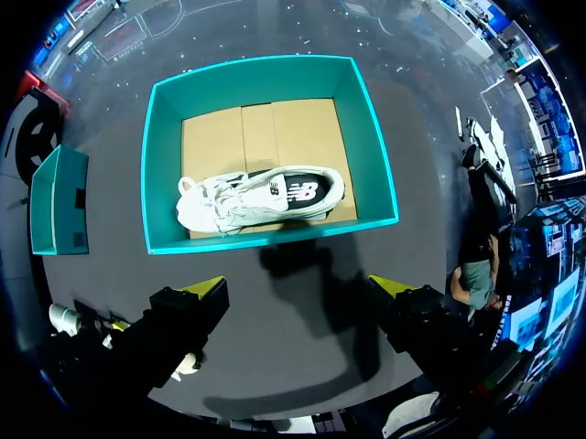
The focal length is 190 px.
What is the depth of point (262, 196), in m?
0.274
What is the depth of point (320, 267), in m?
0.378
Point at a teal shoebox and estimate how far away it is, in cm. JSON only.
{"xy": [251, 81], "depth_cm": 30.1}
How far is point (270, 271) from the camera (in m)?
0.368
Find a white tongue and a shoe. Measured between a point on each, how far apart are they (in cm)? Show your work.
White tongue: pixel (269, 196), depth ≈ 27.1 cm
Shoe: pixel (226, 203), depth ≈ 27.7 cm
Offset in the image plane ≈ 6.7 cm
Depth offset = 27.7 − 27.1 = 0.6 cm
Total distance = √(offset in the image plane² + depth offset²) = √(6.7² + 0.6²) = 6.7 cm
